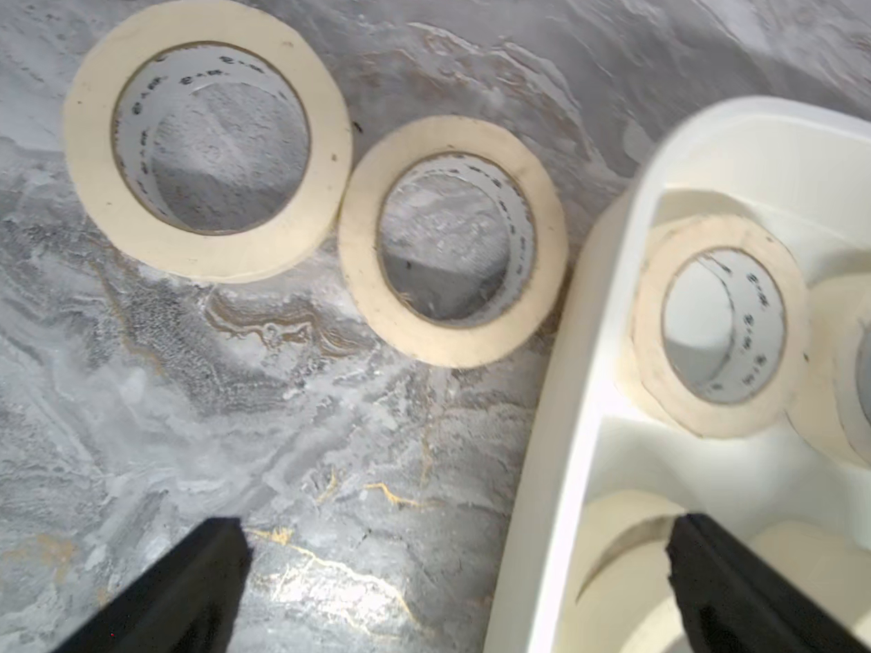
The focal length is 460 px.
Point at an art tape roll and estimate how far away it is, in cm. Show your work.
Position in the image: (189, 44)
Opposite edges: (167, 270), (246, 6)
Span in the image = sqrt((246 - 167)^2 + (270 - 6)^2) = 276 px
Actual span ≈ 11.5 cm
Distance from the camera = focal length * actual span / span in the image = 460 * 11.5 / 276 = 19.2 cm
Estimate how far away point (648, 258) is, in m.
0.24
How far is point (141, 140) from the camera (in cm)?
21.6
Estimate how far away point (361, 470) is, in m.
0.24
